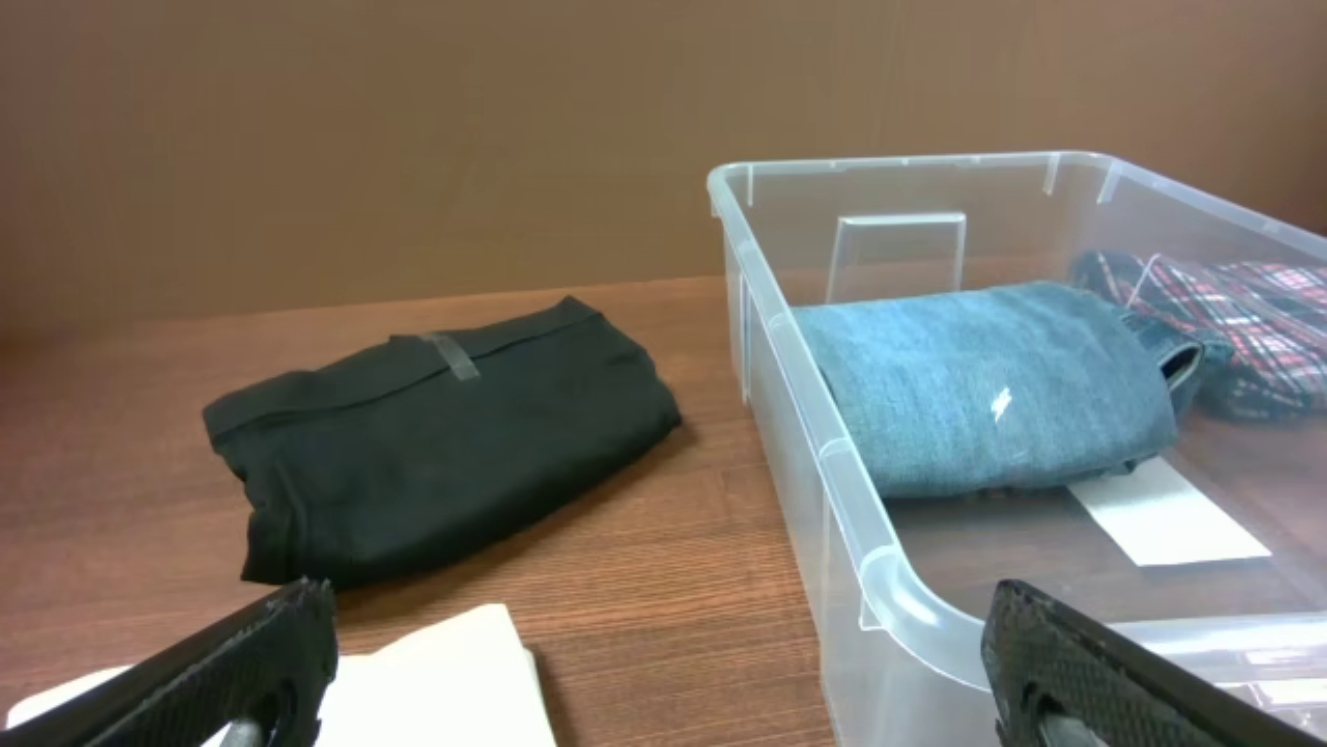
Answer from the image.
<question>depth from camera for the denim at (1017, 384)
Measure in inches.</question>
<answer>13.6 inches.</answer>
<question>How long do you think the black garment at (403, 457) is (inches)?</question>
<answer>8.7 inches.</answer>
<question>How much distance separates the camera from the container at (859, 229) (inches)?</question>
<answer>18.3 inches.</answer>
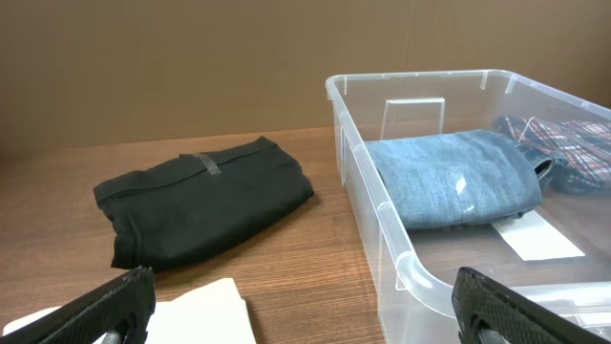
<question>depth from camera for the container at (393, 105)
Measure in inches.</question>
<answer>18.3 inches.</answer>
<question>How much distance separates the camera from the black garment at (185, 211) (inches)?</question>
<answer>13.5 inches.</answer>
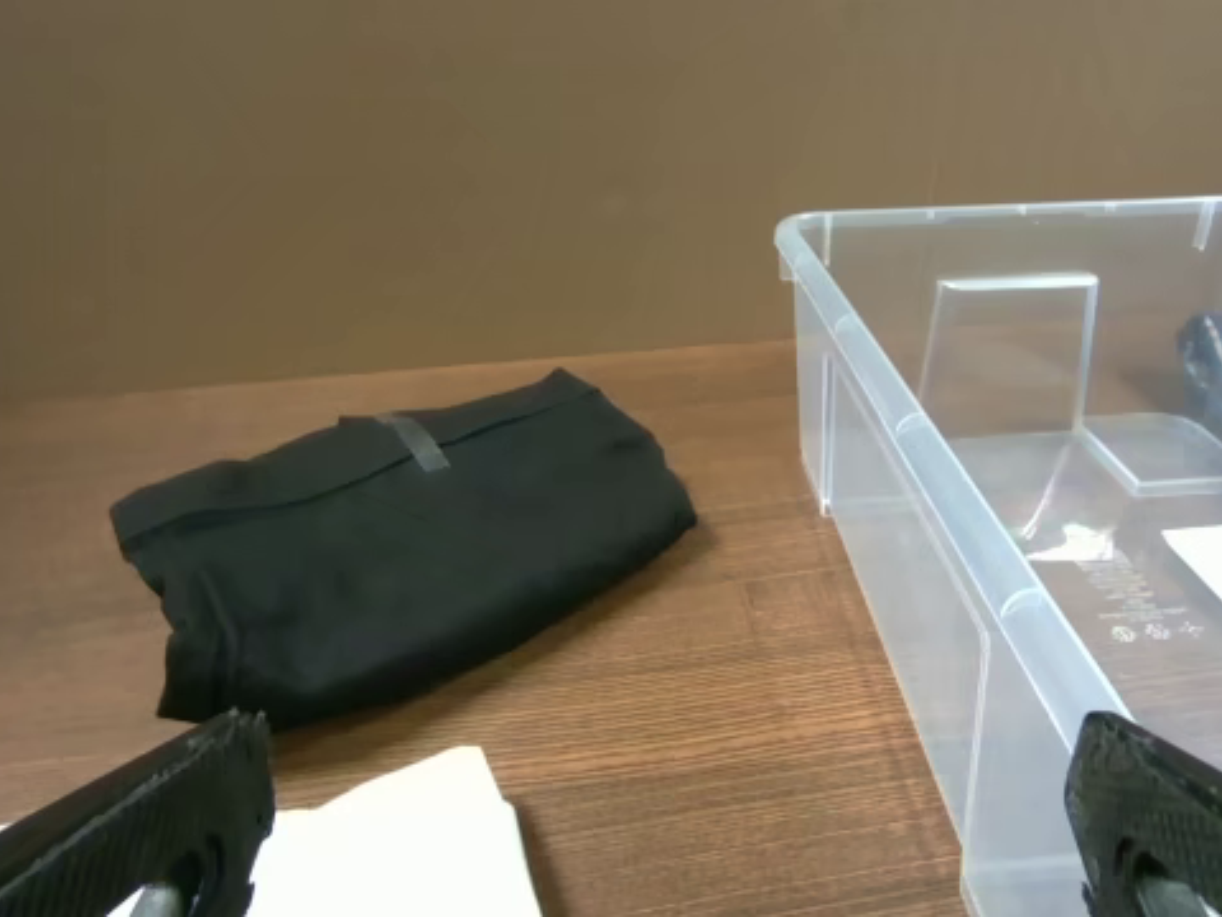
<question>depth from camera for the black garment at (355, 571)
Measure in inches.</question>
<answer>13.5 inches.</answer>
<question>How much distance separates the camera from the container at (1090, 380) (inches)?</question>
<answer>19.3 inches.</answer>
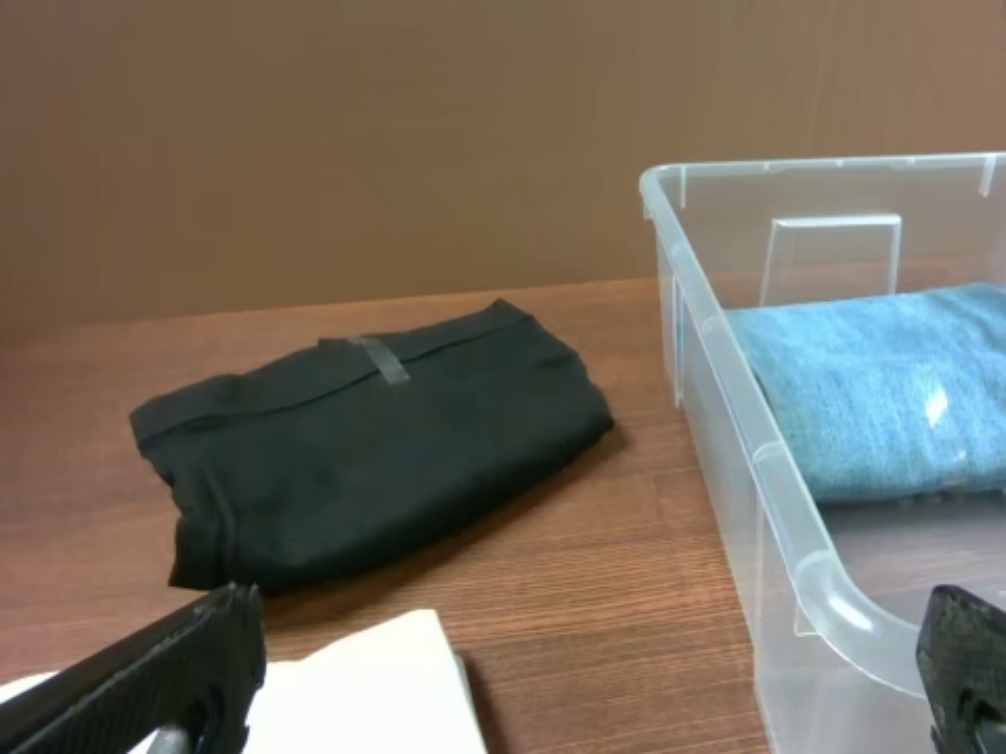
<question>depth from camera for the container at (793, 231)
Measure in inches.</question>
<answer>18.4 inches.</answer>
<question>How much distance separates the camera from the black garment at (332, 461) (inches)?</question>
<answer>13.5 inches.</answer>
